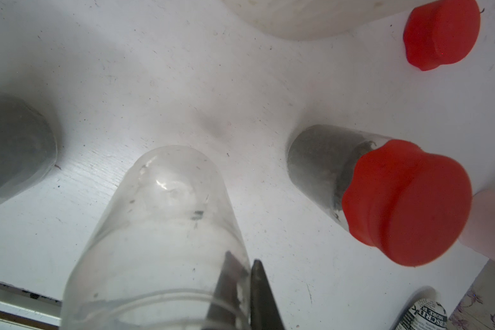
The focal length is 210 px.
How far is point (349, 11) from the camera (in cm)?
12.5
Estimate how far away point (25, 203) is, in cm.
18.7
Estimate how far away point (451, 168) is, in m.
0.116
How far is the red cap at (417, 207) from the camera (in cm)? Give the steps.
Real size ≈ 7.0 cm
Edge pixels: (351, 180), (463, 227)
Size in pixels = √((463 − 351)² + (227 − 180)²) = 121 px
Distance from the camera = focal length × real size ÷ size in pixels = 210 × 7.0 ÷ 121 = 12.1 cm
